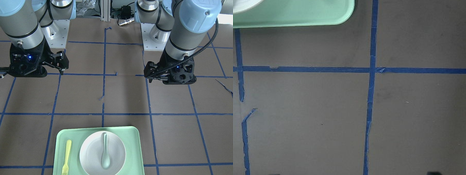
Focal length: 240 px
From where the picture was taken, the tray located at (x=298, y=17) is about 41.0 centimeters away.
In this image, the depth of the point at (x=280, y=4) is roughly 40.4 centimeters.
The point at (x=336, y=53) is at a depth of 43.3 centimeters.
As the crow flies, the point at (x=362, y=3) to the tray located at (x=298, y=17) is 11.3 centimeters.
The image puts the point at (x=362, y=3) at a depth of 41.8 centimeters.
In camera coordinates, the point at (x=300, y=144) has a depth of 46.7 centimeters.
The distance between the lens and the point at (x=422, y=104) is 47.0 centimeters.
